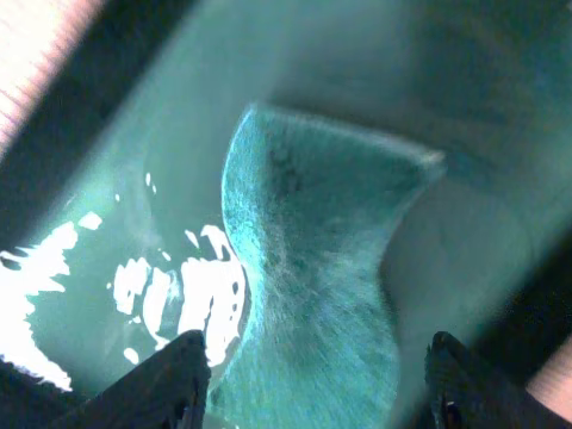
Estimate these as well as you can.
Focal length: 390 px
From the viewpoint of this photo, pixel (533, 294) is 162mm away.
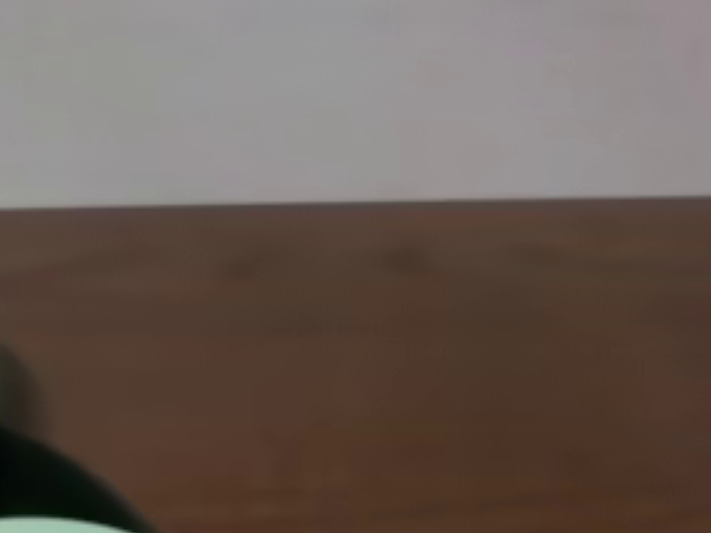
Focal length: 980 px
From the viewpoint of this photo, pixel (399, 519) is 362mm away.
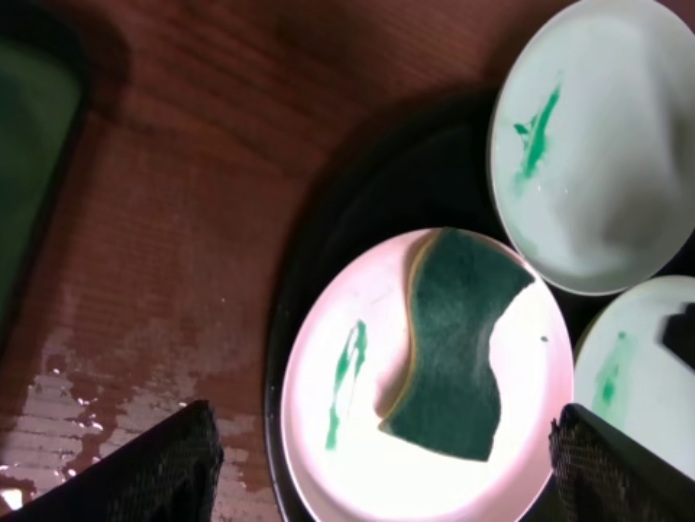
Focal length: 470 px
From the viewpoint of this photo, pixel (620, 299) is 301mm away.
